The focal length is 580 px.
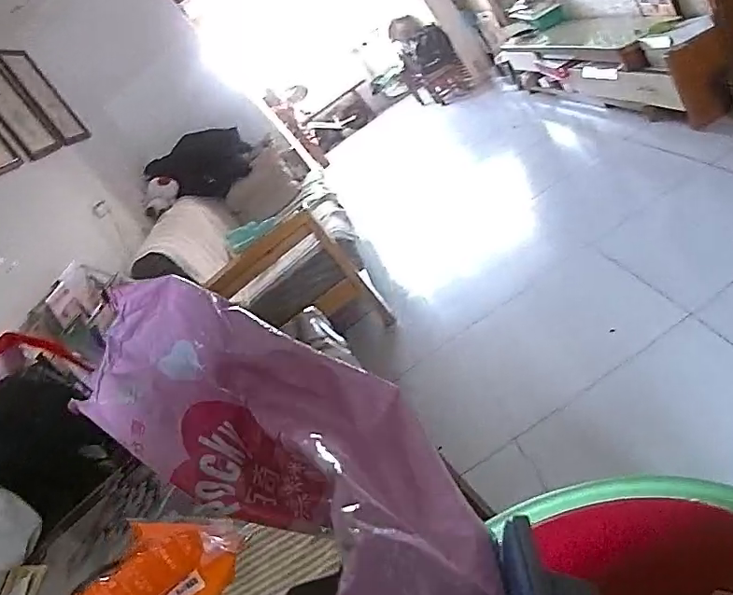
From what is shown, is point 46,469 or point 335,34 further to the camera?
point 335,34

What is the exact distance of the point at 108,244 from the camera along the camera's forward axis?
2.50 meters

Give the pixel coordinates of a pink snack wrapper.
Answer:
(296, 448)

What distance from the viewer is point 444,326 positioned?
6.853 feet

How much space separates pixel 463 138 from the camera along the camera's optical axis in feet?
12.40

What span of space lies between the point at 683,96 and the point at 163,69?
3.04 m

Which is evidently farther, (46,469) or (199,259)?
(199,259)

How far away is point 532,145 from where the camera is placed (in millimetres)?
2955

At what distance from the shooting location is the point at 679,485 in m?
0.25

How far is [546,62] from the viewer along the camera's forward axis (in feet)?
10.06

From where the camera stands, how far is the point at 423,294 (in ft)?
7.82

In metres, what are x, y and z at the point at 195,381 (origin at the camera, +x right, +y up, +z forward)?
(-0.043, -0.020, 0.139)

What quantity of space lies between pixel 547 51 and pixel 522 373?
2222 mm

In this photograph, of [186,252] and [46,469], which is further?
[186,252]

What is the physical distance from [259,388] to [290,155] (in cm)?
378.5

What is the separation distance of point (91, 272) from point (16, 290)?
375 mm

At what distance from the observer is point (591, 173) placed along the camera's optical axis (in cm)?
231.9

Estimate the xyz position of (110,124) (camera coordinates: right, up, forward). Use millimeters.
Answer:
(-1677, 1169, 3386)
